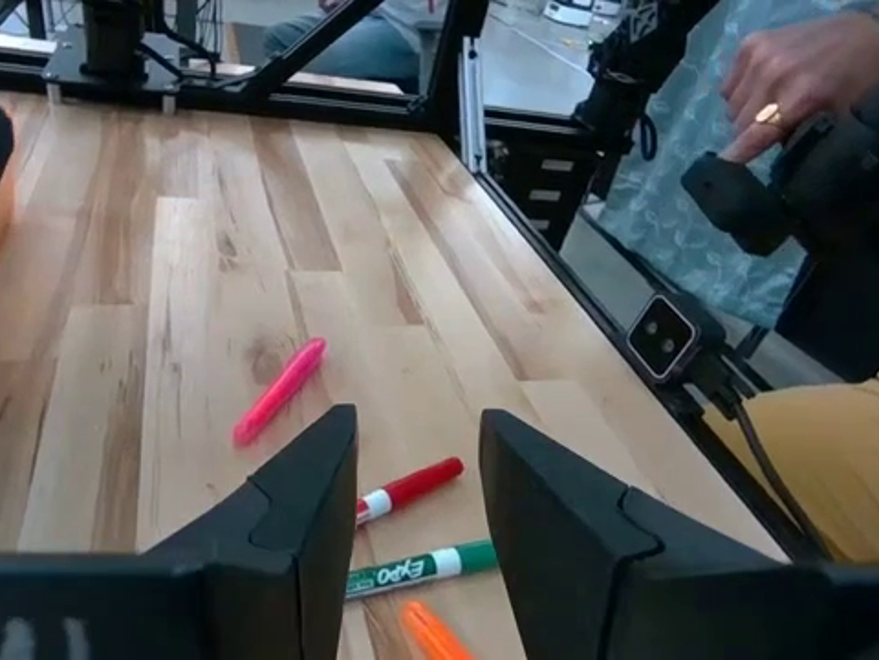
1. The pink marker at (281, 389) closer than 47 cm to the fingertips?
yes
2. What advance is still needed to bring the fingertips level with the green-and-white marker at (416, 567)?
approximately 10.4 cm
3. How far is the red marker at (409, 486) in front of your fingers, counting only the direction they point?
approximately 14.4 cm
